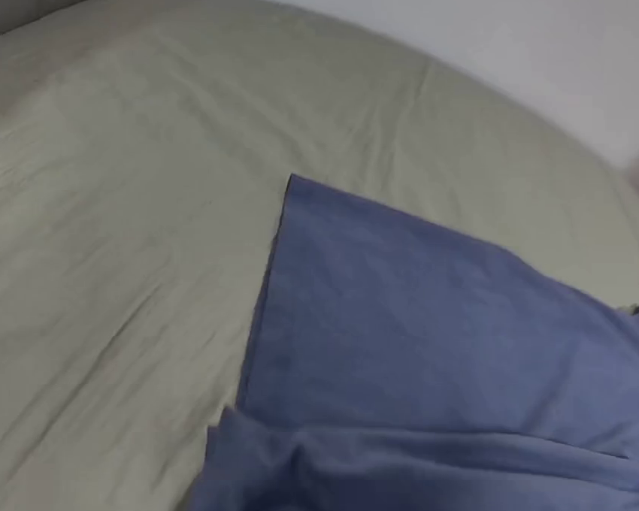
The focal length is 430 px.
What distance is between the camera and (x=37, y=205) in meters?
0.255

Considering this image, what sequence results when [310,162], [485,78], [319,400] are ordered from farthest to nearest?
[485,78] > [310,162] > [319,400]

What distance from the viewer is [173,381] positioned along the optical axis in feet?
0.666

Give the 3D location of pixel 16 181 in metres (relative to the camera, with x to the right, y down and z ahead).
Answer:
(-0.222, -0.066, 0.265)

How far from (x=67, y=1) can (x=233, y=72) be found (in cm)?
45.5

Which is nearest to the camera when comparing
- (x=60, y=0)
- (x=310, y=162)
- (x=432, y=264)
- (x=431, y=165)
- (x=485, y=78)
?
(x=432, y=264)

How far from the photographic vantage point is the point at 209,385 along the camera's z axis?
0.209 metres

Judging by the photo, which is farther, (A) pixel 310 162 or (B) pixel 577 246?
(B) pixel 577 246

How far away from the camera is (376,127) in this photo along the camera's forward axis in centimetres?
50.1

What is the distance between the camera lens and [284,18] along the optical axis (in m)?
0.776

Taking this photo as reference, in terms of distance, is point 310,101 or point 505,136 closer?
point 310,101

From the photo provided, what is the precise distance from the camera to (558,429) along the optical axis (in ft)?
0.907

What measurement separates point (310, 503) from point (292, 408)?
2.05 inches

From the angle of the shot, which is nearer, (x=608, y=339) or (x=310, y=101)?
(x=608, y=339)

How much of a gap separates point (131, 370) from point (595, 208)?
753 millimetres

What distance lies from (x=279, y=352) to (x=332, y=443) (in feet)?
0.199

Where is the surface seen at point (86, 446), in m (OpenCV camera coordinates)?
(-0.107, 0.087, 0.163)

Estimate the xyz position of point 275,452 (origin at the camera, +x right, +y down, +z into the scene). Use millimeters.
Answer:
(-20, 97, 194)

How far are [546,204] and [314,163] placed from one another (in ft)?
1.163

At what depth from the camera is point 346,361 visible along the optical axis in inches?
9.88

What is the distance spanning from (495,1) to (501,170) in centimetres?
56.3

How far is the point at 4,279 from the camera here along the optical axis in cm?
20.7

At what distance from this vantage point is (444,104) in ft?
2.204
